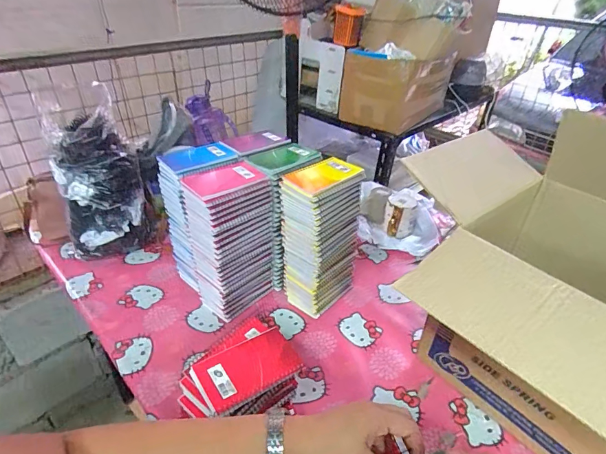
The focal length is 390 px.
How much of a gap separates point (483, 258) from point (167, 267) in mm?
673

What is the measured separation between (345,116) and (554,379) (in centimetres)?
107.4

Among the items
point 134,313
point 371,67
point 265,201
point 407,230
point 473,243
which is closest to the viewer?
point 473,243

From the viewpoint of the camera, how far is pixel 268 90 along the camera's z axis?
1.42m

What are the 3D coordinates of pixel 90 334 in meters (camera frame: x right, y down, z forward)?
(-0.673, 0.342, 1.212)

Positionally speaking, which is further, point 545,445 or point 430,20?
point 430,20

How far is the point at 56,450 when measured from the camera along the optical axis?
331 mm

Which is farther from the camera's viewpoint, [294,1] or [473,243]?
[294,1]

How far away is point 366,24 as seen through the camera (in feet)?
4.07

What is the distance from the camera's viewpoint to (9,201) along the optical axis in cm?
97.4

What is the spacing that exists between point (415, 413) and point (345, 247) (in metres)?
0.32

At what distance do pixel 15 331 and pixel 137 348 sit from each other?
1.974ft

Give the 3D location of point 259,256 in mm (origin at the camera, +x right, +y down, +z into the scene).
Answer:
(-86, 59, 763)

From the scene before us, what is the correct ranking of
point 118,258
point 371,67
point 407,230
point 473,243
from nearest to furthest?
1. point 473,243
2. point 118,258
3. point 407,230
4. point 371,67

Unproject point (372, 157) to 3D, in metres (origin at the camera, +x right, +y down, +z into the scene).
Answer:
(0.276, -0.273, 1.535)

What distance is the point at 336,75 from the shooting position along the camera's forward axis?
128.4 cm

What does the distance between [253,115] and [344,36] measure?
0.43 meters

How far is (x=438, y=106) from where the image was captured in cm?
138.1

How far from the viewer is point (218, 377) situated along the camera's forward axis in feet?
1.63

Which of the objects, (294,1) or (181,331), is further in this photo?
(294,1)

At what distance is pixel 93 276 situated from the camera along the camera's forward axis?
0.86 m

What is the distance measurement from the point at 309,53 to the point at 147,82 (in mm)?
531

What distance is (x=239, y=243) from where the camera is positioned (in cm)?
70.6
